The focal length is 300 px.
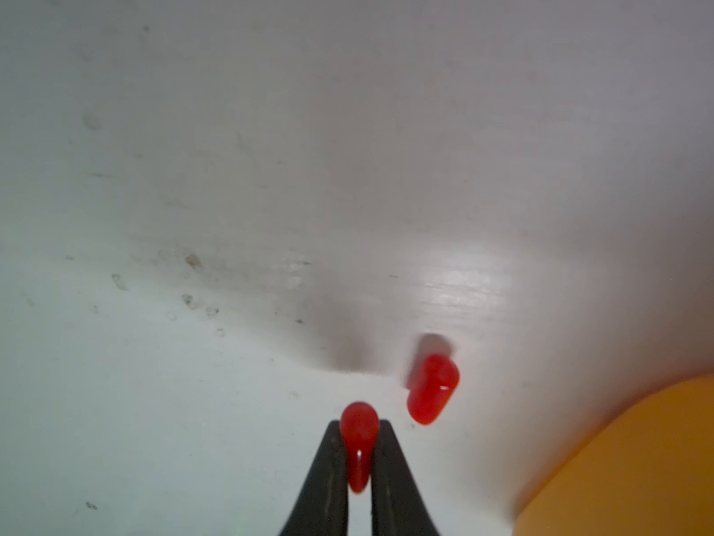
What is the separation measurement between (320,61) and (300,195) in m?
0.027

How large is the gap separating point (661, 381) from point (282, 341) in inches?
4.84

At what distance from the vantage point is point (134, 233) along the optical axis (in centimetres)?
8.5

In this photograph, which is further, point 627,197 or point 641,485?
point 641,485

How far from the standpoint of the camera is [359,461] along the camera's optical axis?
8.1cm

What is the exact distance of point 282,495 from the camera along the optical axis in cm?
15.6

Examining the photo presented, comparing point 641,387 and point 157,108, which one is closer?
point 157,108

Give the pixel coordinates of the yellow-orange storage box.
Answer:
[680,454]

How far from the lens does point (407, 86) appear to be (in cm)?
6.1

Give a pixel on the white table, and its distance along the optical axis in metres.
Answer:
[171, 185], 0.077 metres

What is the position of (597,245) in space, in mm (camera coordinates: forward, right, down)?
(74, 60, -5)

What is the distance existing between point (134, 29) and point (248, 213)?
4.0 cm

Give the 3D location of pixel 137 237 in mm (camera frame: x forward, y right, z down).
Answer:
(86, -62, -8)

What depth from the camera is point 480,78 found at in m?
0.059

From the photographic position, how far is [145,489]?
0.541 ft

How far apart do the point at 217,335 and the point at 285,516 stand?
5.01 inches

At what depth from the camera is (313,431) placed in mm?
126

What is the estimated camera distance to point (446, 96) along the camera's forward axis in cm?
6.1

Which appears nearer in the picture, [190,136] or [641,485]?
[190,136]
